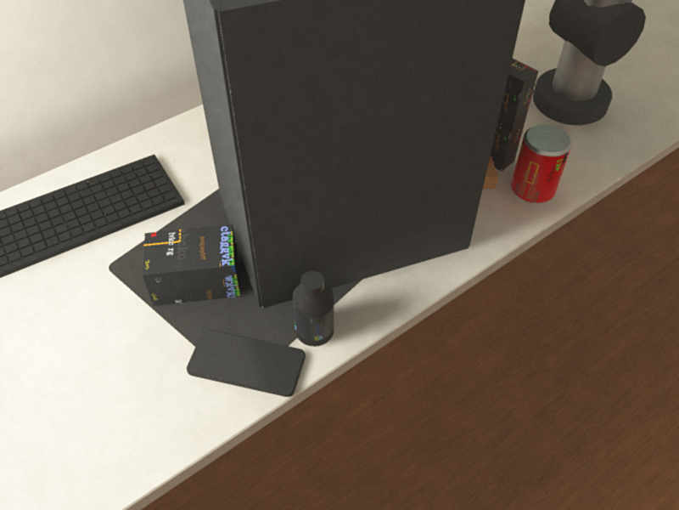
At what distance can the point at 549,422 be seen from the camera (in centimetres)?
165.8

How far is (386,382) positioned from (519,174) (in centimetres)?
80.4

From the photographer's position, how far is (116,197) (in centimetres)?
109.3

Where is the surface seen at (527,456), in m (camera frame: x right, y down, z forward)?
(0.445, 0.475, 1.603)

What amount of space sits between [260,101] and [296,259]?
0.887 feet

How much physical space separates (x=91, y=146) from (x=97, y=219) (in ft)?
0.898

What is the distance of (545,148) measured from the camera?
3.379 ft

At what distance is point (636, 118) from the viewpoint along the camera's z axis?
1.248 m

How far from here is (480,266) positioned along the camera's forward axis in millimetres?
1024

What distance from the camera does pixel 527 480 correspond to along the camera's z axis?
1.565 meters

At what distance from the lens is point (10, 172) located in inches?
47.40

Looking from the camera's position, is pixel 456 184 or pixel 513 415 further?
pixel 513 415

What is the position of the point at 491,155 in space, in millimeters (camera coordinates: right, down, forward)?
(259, -168, 1151)

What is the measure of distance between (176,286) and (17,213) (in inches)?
12.90

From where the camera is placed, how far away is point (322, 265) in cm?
94.6

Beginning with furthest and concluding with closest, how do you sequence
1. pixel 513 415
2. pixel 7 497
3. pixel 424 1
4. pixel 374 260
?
pixel 513 415, pixel 374 260, pixel 7 497, pixel 424 1

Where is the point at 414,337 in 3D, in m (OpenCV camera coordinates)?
(0.202, 0.220, 1.817)

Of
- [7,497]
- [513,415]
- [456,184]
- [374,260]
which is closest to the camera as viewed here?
[7,497]

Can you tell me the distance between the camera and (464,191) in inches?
36.86

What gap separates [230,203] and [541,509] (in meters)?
1.044

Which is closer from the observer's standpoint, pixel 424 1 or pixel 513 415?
pixel 424 1

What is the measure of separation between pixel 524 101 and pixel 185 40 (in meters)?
0.629

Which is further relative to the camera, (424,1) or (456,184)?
(456,184)
